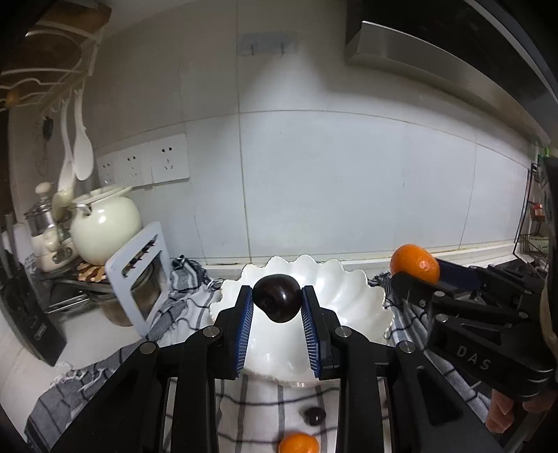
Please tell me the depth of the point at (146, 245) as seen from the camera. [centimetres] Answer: Looks like 38.1 cm.
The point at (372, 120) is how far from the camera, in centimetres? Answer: That's 34.1 cm.
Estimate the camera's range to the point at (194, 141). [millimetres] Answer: Around 361 mm.
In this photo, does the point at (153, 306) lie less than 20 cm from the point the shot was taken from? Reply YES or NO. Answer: NO
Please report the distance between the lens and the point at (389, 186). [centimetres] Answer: Roughly 39.8 cm from the viewpoint.
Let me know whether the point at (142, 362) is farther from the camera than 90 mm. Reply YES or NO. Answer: NO
